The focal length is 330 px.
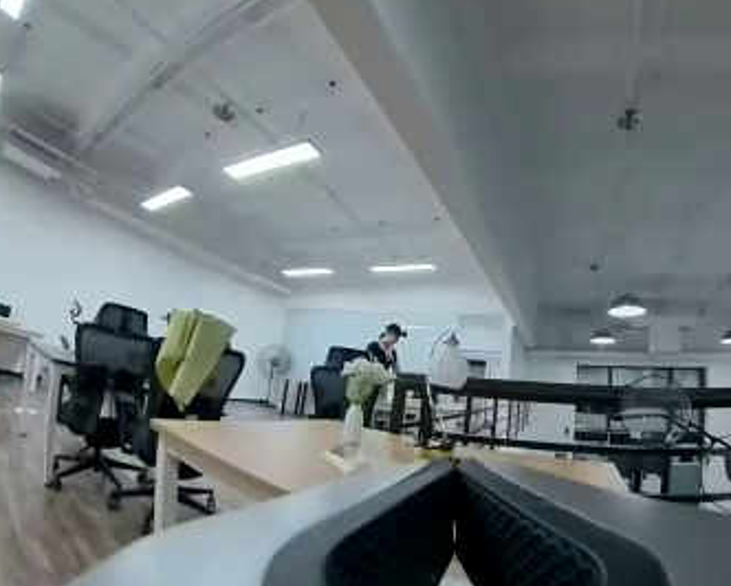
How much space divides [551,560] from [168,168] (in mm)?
6437

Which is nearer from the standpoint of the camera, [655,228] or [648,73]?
[648,73]

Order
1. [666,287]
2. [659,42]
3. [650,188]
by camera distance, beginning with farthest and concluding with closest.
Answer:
[666,287]
[650,188]
[659,42]

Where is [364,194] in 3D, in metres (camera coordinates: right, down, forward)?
(-0.048, -1.547, 5.189)

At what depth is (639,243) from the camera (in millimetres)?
3907

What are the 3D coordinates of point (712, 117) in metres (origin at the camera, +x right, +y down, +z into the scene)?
(3.100, -1.702, 1.788)

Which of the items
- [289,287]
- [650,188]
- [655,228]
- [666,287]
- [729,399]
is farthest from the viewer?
[289,287]

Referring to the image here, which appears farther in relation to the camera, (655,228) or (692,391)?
(655,228)

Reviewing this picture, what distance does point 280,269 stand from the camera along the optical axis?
7421 mm

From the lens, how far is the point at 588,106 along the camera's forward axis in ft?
7.725

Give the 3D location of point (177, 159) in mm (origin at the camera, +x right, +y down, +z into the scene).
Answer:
(-3006, -2029, 4902)

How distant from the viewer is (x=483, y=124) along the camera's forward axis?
7.787 ft

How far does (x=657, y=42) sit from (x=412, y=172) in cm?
325.8

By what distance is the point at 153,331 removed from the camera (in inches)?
211.81

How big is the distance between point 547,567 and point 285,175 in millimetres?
5456

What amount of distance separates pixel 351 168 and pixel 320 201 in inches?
45.92

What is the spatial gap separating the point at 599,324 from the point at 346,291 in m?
5.361

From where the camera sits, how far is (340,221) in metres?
6.161

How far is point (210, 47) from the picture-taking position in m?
2.654

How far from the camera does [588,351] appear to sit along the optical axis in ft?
18.522

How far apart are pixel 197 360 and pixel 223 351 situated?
0.579ft

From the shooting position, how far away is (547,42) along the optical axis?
1.987 metres

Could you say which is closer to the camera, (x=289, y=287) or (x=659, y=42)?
(x=659, y=42)
